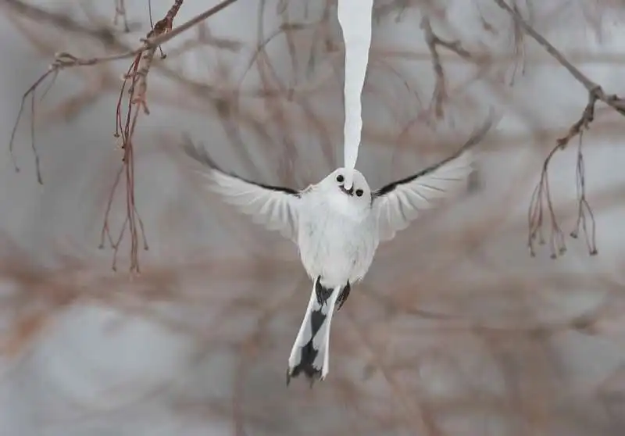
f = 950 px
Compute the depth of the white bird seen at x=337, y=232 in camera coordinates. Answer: approximately 394mm
